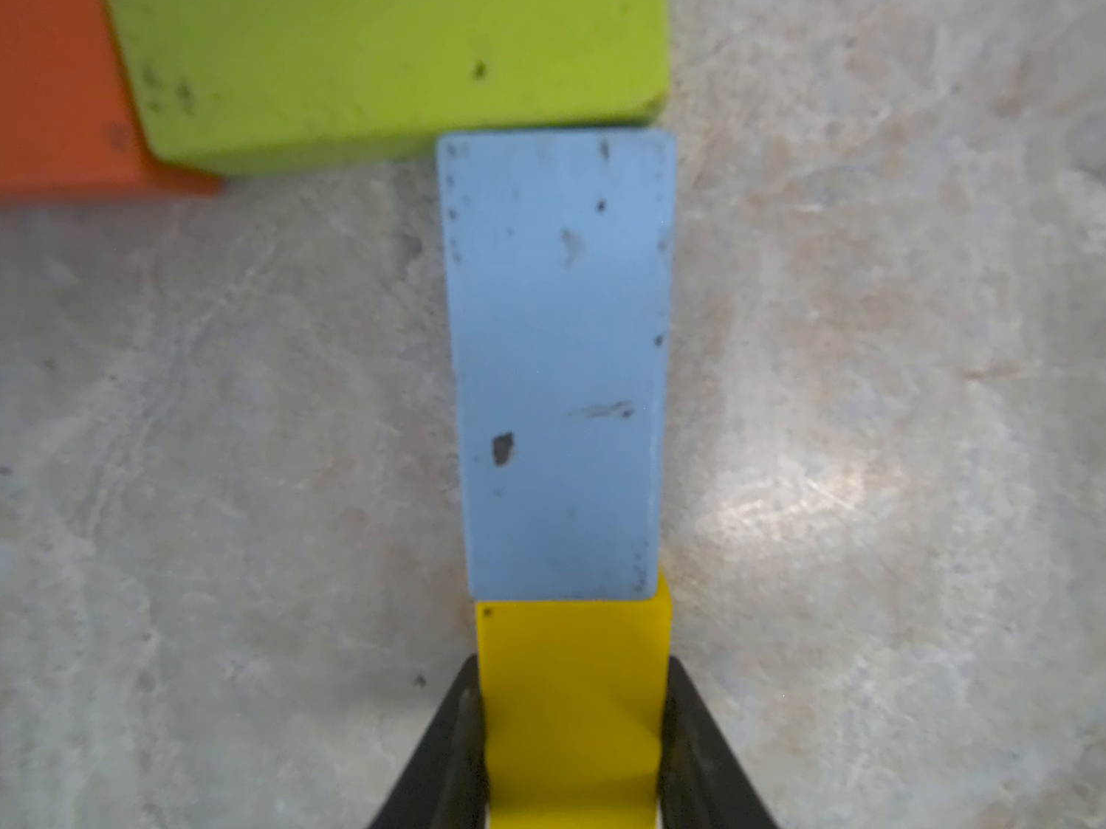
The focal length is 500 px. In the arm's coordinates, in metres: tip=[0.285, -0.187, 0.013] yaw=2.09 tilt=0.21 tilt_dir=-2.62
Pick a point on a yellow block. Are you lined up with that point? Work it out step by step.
Yellow block: pixel (570, 748)
Spot straight below the gripper: (573, 675)
Error right in the picture ≈ -0.001 m
Error up in the picture ≈ 0.000 m
Picture right, in the arm's axes = (cos(yaw), sin(yaw)) = (cos(2.09), sin(2.09)) = (-0.496, 0.868)
Picture up, in the arm's axes = (-sin(yaw), cos(yaw)) = (-0.868, -0.496)
Move = error right · picture right + error up · picture up = -0.001 · (-0.496, 0.868) + 0.000 · (-0.868, -0.496) = (0.000, -0.001) m
Target = tip + move = (0.285, -0.187) + (0.000, -0.001) = (0.285, -0.188) m
Length of the move = √(0.000² + (-0.001)²) = 0.001 m
Lined up (within 0.02 m)? 0.001 < 0.02, so yes
